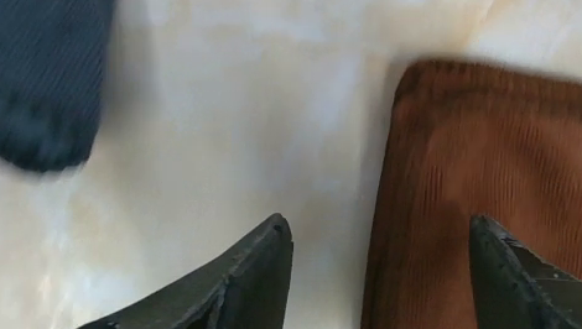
range to the point at column 30, row 9 - 12.5 centimetres
the point at column 40, row 217 depth - 16.1 centimetres
camera-to-point at column 435, row 58 distance - 15.3 centimetres
distance from the point at column 40, row 217 to the point at column 435, row 58 - 12.0 centimetres
depth reading for the point at column 195, row 278 - 10.2 centimetres
viewer distance to the point at column 325, row 271 - 16.3 centimetres
depth reading for the point at column 15, row 197 - 16.0 centimetres
camera depth of the point at column 128, row 165 - 15.9 centimetres
